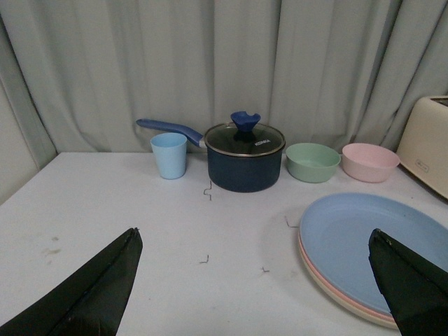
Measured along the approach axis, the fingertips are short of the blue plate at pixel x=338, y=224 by 11 in.
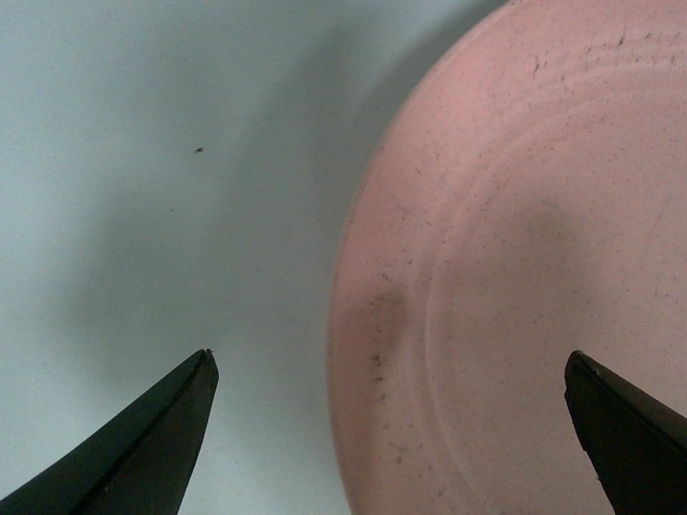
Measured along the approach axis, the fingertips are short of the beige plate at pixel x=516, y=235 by 2 in.
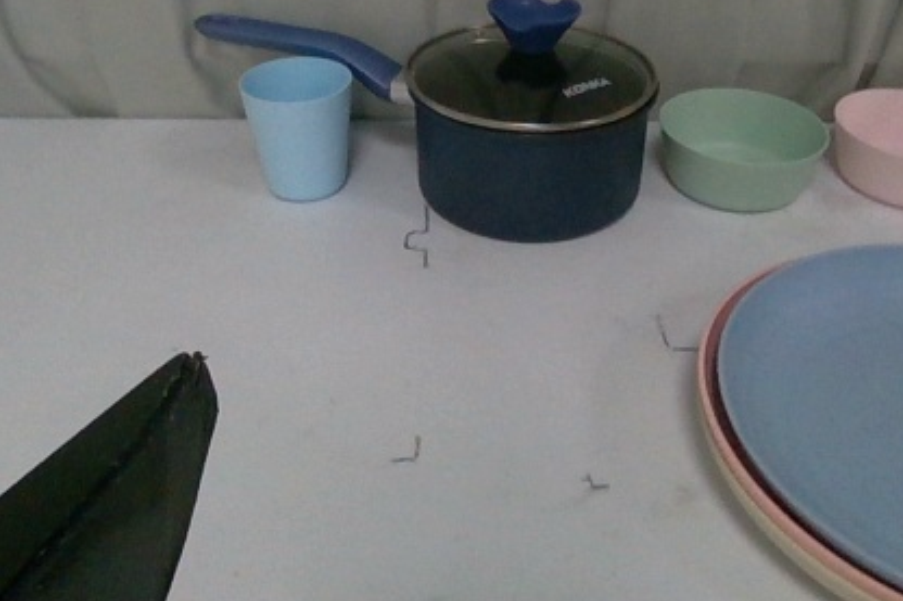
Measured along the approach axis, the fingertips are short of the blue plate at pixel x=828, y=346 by 11 in.
